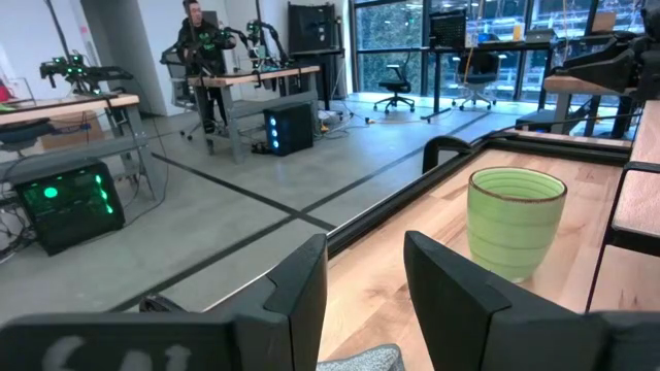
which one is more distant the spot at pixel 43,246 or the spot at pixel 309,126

The spot at pixel 309,126

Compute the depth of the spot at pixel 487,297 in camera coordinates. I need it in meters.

0.06 m

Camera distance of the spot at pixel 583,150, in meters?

0.68 m

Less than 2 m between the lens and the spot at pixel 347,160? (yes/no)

No

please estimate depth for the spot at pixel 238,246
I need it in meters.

2.05 m

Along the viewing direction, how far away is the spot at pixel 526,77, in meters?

4.42 m

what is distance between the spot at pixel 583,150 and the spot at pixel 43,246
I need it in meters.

2.80 m

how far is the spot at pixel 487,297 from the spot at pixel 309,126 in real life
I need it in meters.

3.80 m

